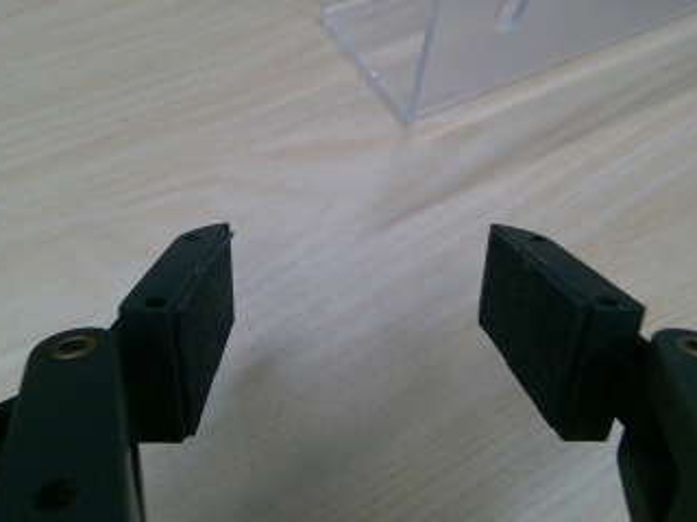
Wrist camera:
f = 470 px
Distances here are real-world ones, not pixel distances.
distance between point x=465, y=431 and point x=212, y=390 - 6.1 centimetres
proximity winner point x=212, y=390 vs point x=99, y=122 - point x=212, y=390
camera proximity point x=388, y=386 vs point x=68, y=181 - point x=388, y=386
